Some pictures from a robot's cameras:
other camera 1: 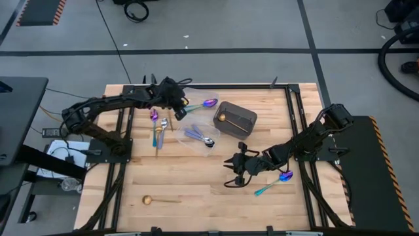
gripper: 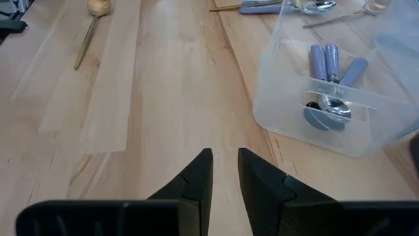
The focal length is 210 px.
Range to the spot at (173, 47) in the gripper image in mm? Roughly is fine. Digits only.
310
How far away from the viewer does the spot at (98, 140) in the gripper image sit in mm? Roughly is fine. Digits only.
212
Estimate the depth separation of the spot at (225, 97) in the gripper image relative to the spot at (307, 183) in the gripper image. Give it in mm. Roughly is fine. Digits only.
63
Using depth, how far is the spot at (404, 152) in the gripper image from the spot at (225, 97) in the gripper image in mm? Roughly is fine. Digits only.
189
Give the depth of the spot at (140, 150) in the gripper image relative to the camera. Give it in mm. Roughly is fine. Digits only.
206
